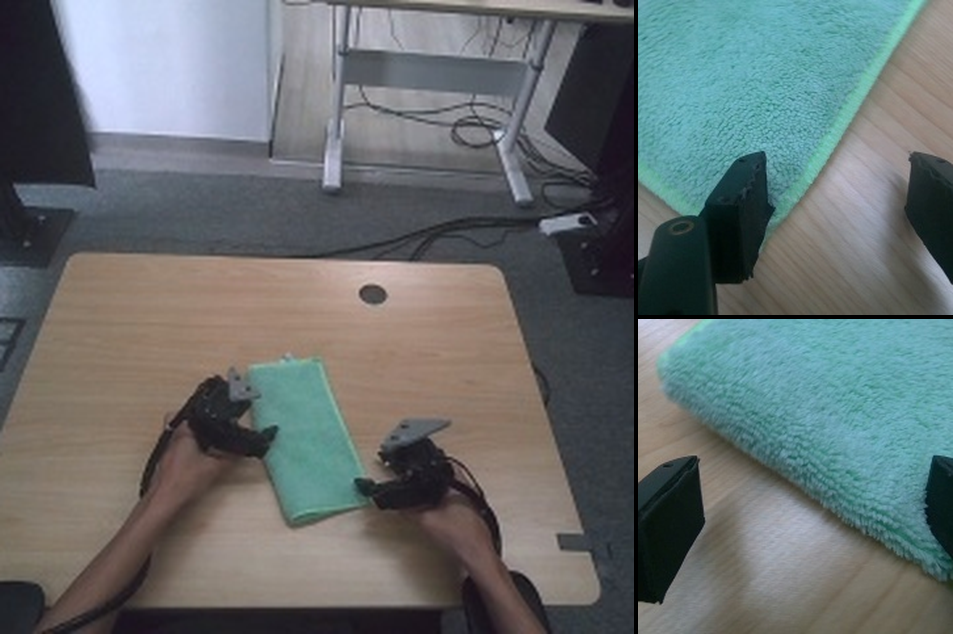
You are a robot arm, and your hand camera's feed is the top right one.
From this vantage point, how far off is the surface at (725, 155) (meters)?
Somewhere near 0.101m.
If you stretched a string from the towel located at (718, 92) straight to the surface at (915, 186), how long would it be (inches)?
It's about 3.1in.
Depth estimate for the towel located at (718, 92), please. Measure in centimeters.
The towel located at (718, 92) sits about 11.0cm away.
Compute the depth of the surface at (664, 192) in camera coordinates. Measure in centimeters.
Looks like 10.0cm.
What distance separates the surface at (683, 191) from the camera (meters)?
0.098m.
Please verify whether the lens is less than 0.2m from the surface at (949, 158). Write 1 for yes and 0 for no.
1
